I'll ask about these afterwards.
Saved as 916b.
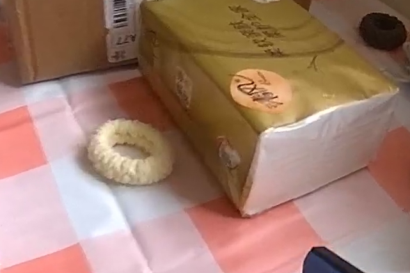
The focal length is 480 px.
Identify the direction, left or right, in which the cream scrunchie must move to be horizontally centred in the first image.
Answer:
Right.
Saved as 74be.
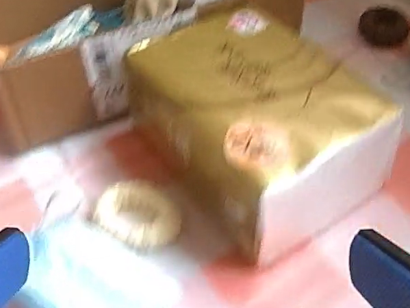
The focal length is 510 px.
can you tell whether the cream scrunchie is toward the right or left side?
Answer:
Left.
